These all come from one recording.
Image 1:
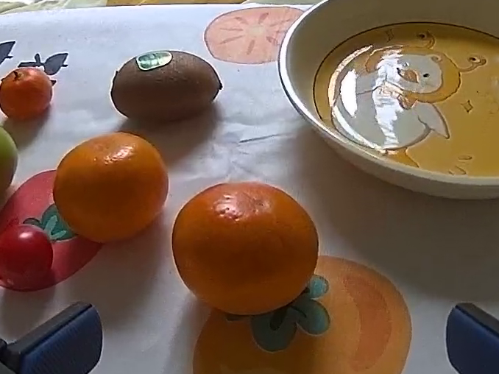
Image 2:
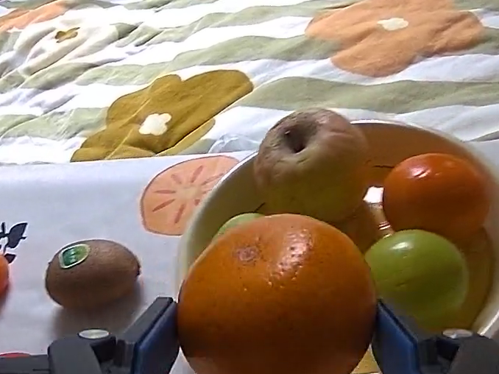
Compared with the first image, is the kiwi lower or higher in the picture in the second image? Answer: Lower
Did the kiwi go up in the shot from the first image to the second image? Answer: No
